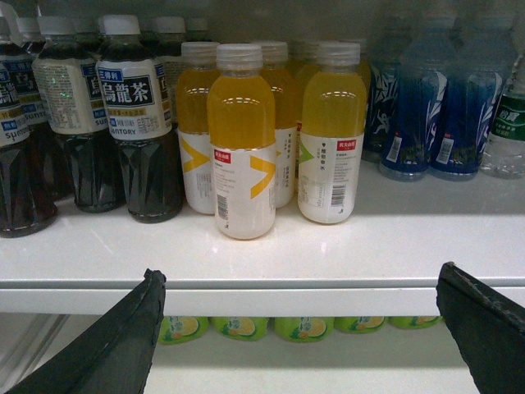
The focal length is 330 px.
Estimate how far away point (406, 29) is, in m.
0.434
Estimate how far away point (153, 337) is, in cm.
9.1
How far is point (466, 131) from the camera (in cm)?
44.7
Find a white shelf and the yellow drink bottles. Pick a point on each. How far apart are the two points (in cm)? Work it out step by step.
White shelf: pixel (271, 268), depth ≈ 31.1 cm
Yellow drink bottles: pixel (244, 139), depth ≈ 29.0 cm
Gap across the image ≈ 12.0 cm
Depth gap = 31.1 - 29.0 = 2.1 cm
Straight-line distance = √(gap across the image² + depth gap²) = √(12.0² + 2.1²) = 12.2 cm
